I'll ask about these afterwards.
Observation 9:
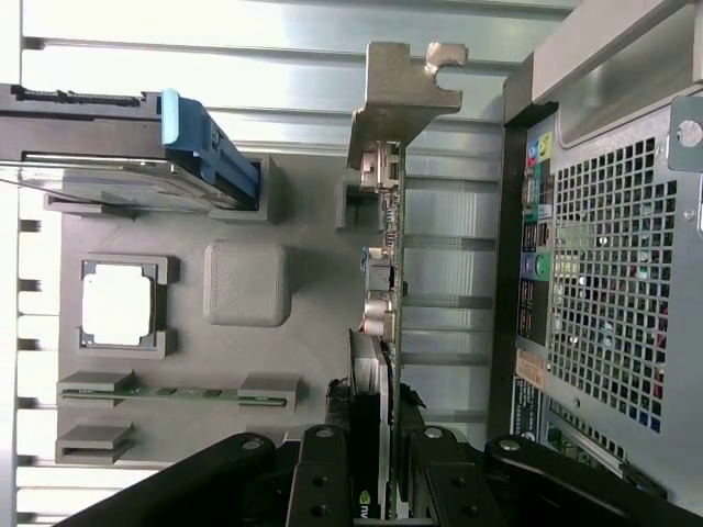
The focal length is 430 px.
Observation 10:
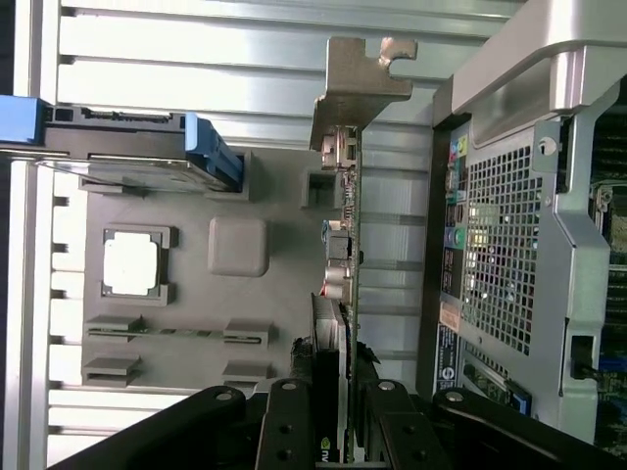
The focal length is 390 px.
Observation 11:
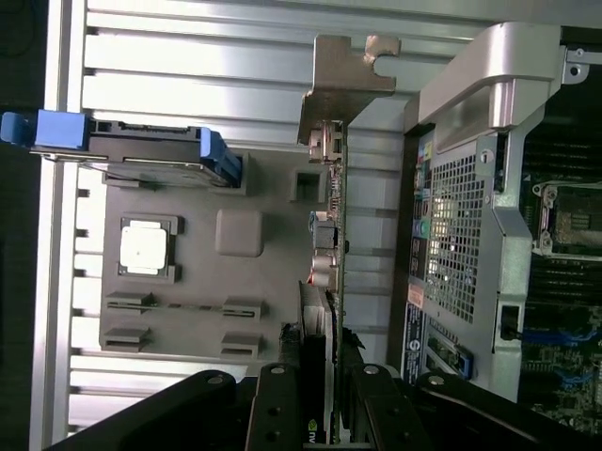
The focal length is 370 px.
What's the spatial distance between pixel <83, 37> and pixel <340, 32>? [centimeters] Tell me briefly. Estimated: 25.6 cm.
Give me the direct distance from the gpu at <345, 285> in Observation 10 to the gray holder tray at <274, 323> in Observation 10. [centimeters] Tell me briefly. Looks like 19.9 cm.
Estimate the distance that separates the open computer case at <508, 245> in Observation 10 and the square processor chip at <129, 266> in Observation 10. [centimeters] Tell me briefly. Straight line: 27.6 cm.
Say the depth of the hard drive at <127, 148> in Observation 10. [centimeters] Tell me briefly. The camera is 17.4 cm from the hard drive at <127, 148> in Observation 10.
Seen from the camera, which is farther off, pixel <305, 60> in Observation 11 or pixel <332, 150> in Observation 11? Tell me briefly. Farther: pixel <305, 60> in Observation 11
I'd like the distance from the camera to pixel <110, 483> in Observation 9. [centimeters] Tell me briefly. Looks like 29.6 cm.
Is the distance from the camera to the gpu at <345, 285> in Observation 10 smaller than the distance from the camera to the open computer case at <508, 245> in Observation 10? yes
